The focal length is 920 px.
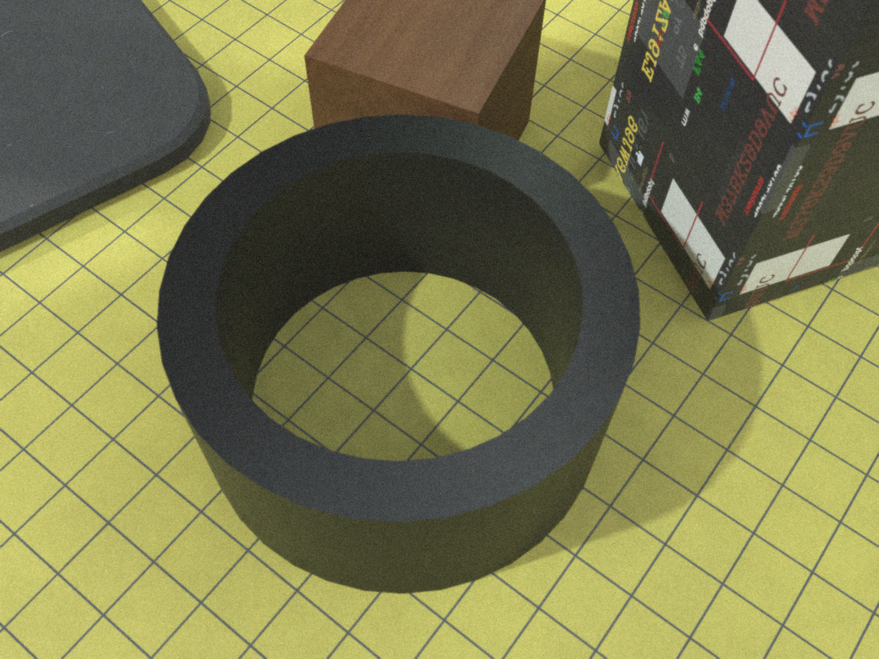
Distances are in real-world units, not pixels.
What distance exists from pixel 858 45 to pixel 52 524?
0.197 m

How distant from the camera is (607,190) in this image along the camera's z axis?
26.7cm

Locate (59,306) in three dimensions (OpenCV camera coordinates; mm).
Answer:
(-101, -6, 244)

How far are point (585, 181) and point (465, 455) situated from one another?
0.407 ft

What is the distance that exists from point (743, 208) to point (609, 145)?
6.7cm

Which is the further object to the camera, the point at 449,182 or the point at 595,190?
the point at 595,190

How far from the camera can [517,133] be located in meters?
0.271

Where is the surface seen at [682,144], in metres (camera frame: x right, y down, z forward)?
(0.061, -0.046, 0.229)

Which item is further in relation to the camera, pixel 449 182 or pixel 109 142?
pixel 109 142

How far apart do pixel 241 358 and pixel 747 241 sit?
12.1cm

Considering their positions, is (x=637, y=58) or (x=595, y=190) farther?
(x=595, y=190)

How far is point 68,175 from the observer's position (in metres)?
0.254

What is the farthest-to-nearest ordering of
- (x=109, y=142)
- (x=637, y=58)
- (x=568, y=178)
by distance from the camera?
(x=109, y=142), (x=637, y=58), (x=568, y=178)

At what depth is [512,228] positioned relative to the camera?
0.716 ft

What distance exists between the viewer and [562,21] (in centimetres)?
30.5

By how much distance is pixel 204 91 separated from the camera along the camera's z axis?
0.274 metres

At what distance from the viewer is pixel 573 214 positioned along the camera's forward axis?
202 mm

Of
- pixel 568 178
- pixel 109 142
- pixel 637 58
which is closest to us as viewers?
pixel 568 178

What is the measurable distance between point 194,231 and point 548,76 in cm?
14.1

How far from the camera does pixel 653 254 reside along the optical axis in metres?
0.256

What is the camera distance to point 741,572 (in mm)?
210

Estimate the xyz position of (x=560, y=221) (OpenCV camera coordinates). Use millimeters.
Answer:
(27, -24, 201)

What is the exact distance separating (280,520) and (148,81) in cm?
15.4
